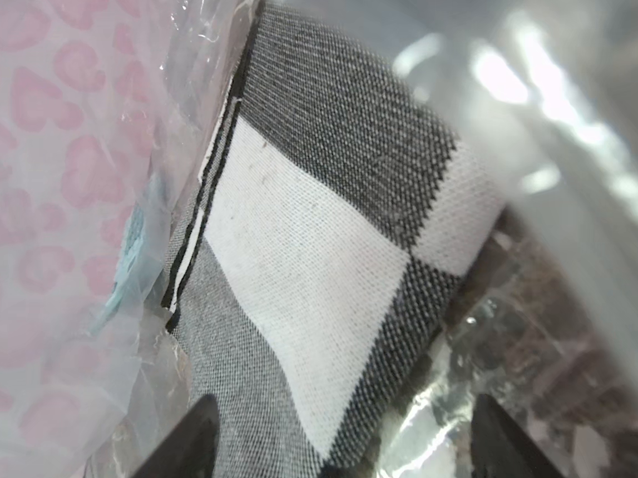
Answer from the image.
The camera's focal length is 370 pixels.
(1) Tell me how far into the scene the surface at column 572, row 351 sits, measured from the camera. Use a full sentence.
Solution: Along the camera's viewing axis, the surface at column 572, row 351 is 0.097 m out.
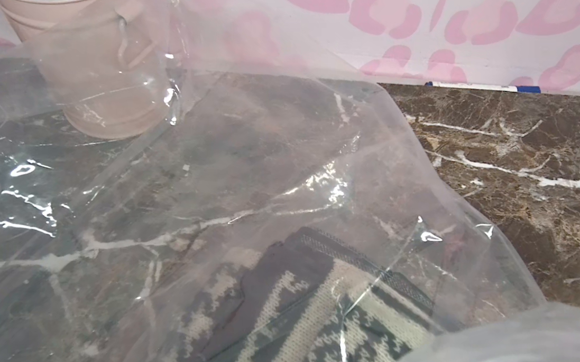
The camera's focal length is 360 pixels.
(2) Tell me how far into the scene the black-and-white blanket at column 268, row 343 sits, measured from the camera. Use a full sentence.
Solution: Along the camera's viewing axis, the black-and-white blanket at column 268, row 343 is 0.191 m out.
